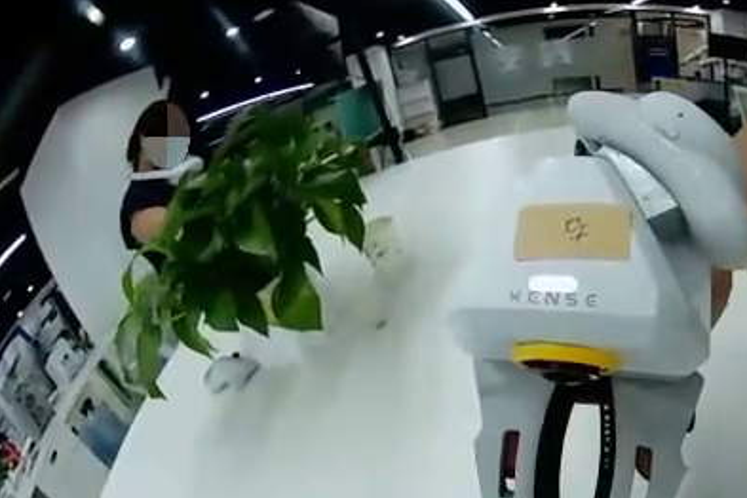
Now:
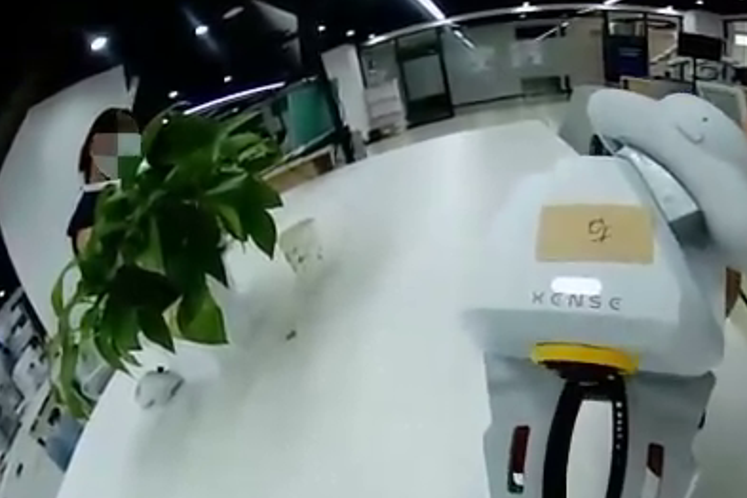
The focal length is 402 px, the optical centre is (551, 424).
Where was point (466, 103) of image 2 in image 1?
[498, 103]
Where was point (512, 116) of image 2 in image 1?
[544, 116]
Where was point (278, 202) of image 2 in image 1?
[363, 198]
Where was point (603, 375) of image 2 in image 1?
moved
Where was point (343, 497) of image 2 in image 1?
[461, 472]
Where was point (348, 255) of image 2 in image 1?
[424, 252]
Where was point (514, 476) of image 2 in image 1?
moved
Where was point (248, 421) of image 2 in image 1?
[343, 404]
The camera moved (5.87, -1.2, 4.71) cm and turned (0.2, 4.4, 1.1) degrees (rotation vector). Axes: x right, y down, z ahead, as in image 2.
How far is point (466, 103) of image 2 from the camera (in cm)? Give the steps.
Same point in image 1: (498, 103)
Lens distortion: too large to triangulate
Depth ≈ 436.2 cm
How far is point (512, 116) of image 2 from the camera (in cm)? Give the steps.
Same point in image 1: (544, 116)
Lens distortion: too large to triangulate
Depth ≈ 396.8 cm
